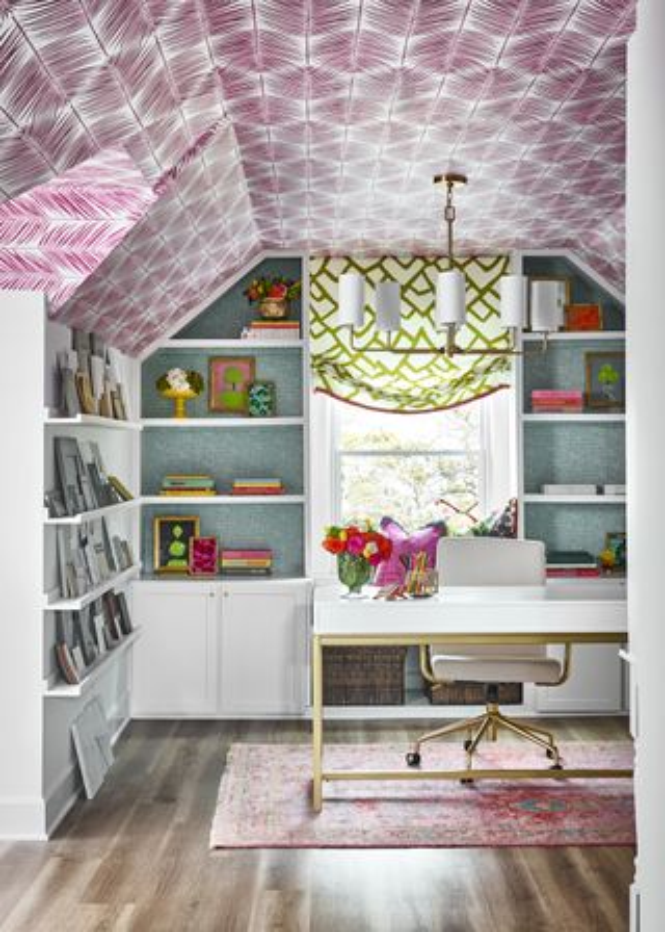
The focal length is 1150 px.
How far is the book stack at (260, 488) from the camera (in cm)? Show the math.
Endpoints: (231, 487), (283, 487)
Physical size ≈ 28.9 cm
Size in pixels = 283 - 231 = 52 px
Distance from the camera = focal length · physical size / size in pixels = 1150 · 28.9 / 52 = 639.1 cm
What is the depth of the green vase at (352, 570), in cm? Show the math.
Endpoints: (349, 554), (349, 593)
Physical size ≈ 16.7 cm
Size in pixels = 593 - 554 = 39 px
Distance from the camera = focal length · physical size / size in pixels = 1150 · 16.7 / 39 = 492.4 cm
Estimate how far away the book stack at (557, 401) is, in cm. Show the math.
Endpoints: (530, 401), (584, 401)
Physical size ≈ 30.2 cm
Size in pixels = 584 - 530 = 54 px
Distance from the camera = focal length · physical size / size in pixels = 1150 · 30.2 / 54 = 643.1 cm
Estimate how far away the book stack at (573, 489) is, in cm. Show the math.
Endpoints: (540, 489), (598, 489)
Physical size ≈ 32.2 cm
Size in pixels = 598 - 540 = 58 px
Distance from the camera = focal length · physical size / size in pixels = 1150 · 32.2 / 58 = 638.4 cm
